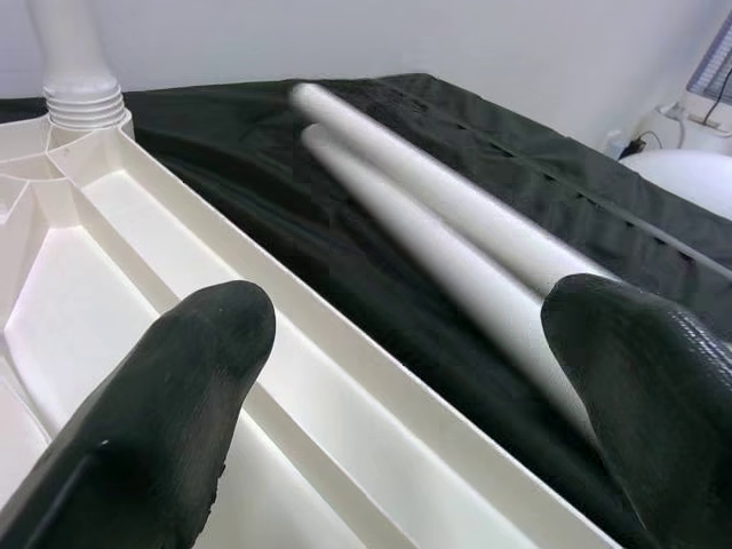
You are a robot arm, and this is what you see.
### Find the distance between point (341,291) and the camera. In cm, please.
about 30.7 cm

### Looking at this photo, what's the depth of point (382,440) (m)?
about 0.212 m

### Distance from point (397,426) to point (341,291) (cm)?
about 11.3 cm

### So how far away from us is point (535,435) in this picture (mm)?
about 235 mm

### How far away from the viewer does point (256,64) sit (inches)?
about 18.9 in

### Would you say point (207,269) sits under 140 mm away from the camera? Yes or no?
no

